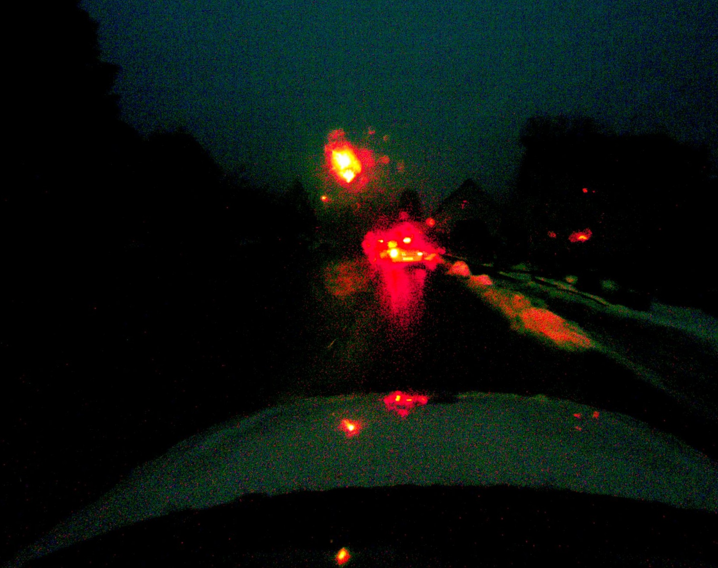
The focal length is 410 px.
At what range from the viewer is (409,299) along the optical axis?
33.0 ft

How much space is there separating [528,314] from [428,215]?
33.2 metres

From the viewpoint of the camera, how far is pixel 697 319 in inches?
275

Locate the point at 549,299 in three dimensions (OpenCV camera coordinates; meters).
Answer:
(4.58, 0.40, 9.52)

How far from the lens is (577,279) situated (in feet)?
33.2

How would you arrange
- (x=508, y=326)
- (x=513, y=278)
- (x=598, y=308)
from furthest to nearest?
(x=513, y=278) → (x=598, y=308) → (x=508, y=326)

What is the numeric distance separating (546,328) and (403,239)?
1482 centimetres

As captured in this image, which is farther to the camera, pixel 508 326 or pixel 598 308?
pixel 598 308

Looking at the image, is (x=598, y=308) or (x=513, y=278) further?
(x=513, y=278)

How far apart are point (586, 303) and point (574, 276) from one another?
2683 millimetres

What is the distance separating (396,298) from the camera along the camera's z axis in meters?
10.2

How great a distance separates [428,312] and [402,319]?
73 cm

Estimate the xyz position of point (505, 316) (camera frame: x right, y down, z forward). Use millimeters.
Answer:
(2784, 634, 7656)

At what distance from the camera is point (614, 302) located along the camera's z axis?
316 inches

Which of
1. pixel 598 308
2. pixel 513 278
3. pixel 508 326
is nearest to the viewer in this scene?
pixel 508 326

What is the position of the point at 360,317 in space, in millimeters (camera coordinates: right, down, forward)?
(64, 614, 8064)

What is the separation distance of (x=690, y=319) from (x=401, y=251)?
13.8 metres

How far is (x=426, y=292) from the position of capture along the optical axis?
37.4 ft

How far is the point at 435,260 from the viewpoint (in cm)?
2357

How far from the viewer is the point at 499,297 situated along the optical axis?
883 centimetres

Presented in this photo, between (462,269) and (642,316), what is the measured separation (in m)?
9.86

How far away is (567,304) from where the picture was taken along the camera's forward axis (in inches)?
336
